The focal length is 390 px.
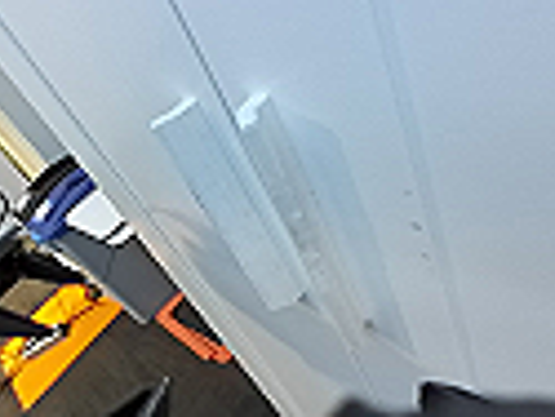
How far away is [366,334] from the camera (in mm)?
335

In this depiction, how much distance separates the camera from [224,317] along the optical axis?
62.7cm

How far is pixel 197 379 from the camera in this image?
4.519ft

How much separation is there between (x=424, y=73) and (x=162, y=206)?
0.35 m

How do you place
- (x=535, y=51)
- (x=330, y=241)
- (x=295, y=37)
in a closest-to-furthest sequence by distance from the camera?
(x=535, y=51), (x=295, y=37), (x=330, y=241)

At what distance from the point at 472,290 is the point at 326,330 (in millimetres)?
201

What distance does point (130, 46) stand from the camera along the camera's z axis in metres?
0.26

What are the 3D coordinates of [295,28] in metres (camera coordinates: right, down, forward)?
(0.007, -0.078, 0.171)

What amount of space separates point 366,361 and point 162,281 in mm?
1434

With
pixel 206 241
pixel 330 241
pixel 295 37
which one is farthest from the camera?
pixel 206 241

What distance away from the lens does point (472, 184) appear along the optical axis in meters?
0.17

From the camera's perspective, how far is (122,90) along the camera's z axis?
1.011 ft

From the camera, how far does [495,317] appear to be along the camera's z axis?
21.9cm

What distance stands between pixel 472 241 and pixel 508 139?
60 mm

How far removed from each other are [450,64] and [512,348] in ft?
0.55

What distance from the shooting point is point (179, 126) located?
251mm

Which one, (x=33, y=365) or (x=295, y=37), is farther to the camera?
(x=33, y=365)

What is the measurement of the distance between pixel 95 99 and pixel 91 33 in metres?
0.09

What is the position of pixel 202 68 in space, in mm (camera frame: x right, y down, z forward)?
(-45, -83, 227)

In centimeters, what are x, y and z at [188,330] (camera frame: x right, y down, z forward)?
(-36.4, 50.0, 155.0)

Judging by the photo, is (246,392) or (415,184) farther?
(246,392)

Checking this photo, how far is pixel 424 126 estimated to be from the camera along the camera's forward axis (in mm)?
165

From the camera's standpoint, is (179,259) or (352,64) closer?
(352,64)
